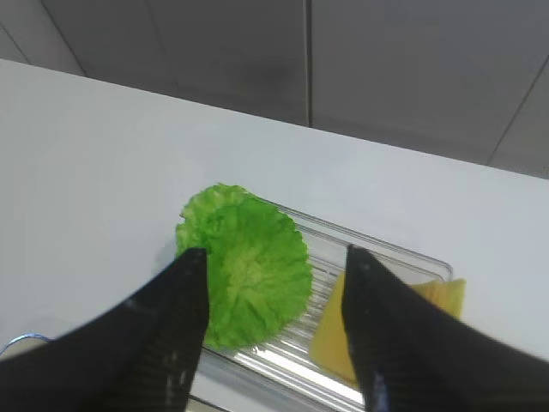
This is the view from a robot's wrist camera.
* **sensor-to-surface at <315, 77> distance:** 83.6 centimetres
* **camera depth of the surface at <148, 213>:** 45.9 centimetres
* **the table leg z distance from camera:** not found
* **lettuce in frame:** yep
